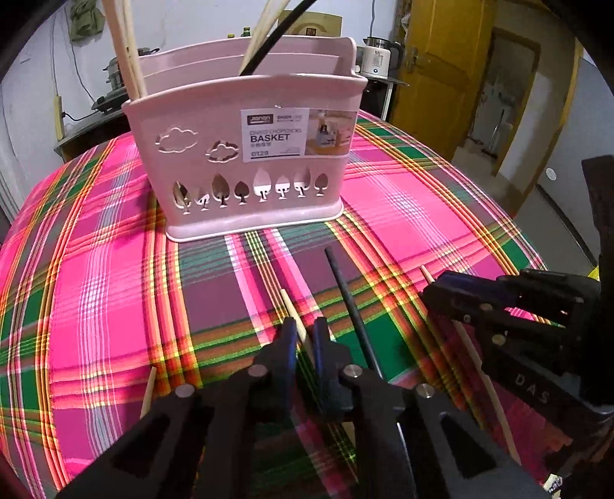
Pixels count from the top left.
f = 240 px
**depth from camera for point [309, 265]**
Maybe 15.4 centimeters.

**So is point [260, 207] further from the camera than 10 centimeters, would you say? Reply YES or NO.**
YES

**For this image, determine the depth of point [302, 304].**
Maybe 13.7 centimeters.

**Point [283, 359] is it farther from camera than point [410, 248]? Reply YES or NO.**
NO

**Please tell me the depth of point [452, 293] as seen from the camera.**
12.1 centimeters.

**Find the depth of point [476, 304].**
Point [476, 304] sits about 10.5 centimeters away.

